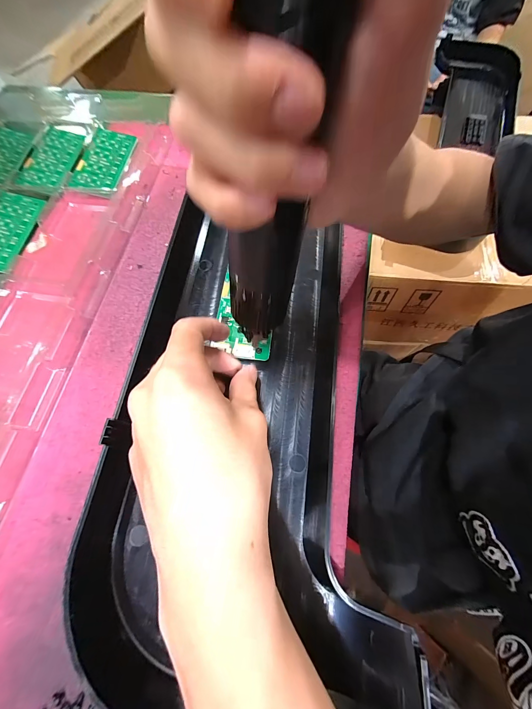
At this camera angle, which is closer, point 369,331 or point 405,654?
point 405,654

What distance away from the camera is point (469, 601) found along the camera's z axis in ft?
1.032

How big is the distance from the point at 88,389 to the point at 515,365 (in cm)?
36.2

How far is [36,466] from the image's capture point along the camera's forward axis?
20.9 centimetres

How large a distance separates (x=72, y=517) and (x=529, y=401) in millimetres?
362

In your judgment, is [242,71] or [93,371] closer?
[242,71]

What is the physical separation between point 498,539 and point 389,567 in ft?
0.578

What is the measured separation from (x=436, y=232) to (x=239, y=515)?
275 mm

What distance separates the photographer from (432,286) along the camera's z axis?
21.87 inches

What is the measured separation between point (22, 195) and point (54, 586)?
1.215ft

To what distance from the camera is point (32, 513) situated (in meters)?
0.198

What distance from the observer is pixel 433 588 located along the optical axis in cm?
33.5

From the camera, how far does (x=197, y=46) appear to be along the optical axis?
6.9 cm

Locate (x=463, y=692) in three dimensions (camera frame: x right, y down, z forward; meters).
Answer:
(0.444, 0.761, 0.640)

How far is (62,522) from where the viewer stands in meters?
0.195

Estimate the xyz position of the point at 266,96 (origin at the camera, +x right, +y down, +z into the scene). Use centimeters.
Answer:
(0.0, -6.6, 7.3)

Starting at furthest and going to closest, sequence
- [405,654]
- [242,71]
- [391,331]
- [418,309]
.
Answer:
1. [391,331]
2. [418,309]
3. [405,654]
4. [242,71]

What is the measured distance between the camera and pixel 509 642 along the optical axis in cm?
21.5

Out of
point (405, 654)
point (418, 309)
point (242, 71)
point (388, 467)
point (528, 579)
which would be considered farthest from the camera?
point (418, 309)

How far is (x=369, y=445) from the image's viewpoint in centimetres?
37.8

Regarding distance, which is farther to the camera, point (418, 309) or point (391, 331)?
point (391, 331)

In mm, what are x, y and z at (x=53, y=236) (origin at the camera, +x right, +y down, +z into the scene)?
(-223, -123, 297)

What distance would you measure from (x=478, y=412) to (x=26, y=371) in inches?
16.09
